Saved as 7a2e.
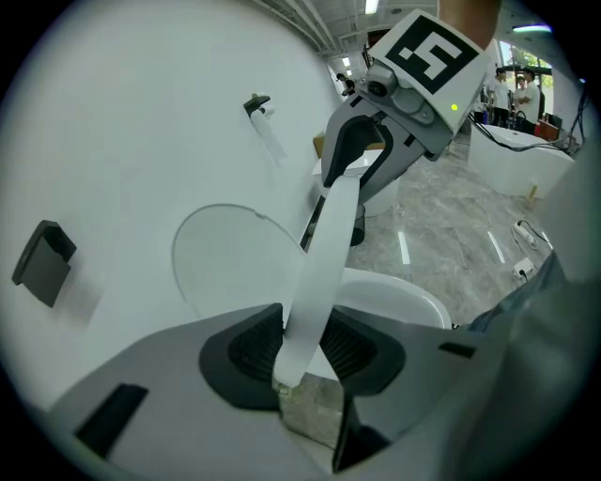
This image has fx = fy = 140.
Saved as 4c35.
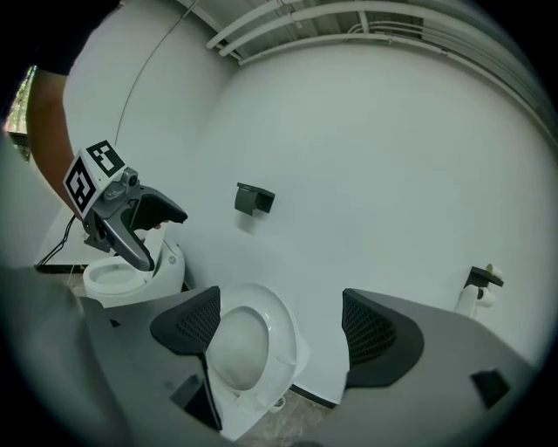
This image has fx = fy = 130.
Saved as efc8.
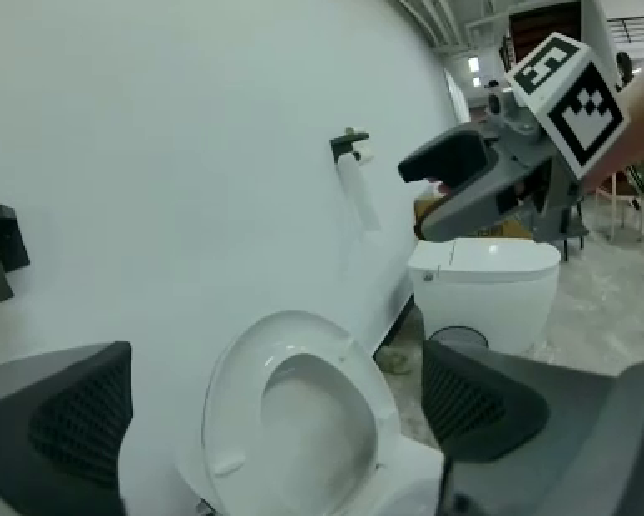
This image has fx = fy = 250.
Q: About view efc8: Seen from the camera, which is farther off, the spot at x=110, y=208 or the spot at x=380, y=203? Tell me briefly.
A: Farther: the spot at x=380, y=203
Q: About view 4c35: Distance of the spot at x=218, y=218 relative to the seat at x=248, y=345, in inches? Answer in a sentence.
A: I'd say 28.9 in.
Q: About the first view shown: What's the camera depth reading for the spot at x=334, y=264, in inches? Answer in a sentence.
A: I'd say 3.3 in.
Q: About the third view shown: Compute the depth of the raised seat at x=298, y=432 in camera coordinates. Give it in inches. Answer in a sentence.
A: That's 14.4 in.
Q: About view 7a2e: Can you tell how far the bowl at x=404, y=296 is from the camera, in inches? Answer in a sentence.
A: I'd say 14.7 in.
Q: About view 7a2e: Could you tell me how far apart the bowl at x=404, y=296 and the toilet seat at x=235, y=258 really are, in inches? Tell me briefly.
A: ~20.2 in
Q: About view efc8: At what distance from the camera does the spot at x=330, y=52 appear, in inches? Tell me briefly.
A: About 36.0 in.
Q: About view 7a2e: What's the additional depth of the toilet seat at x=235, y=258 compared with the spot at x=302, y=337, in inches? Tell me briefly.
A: Just about 9.3 in.
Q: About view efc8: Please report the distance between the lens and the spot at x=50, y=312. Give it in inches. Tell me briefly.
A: 11.1 in, roughly.
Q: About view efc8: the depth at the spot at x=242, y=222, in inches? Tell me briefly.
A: About 24.0 in from the camera.
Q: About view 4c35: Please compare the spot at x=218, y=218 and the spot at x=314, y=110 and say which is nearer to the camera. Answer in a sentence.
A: The spot at x=314, y=110 sits closer.
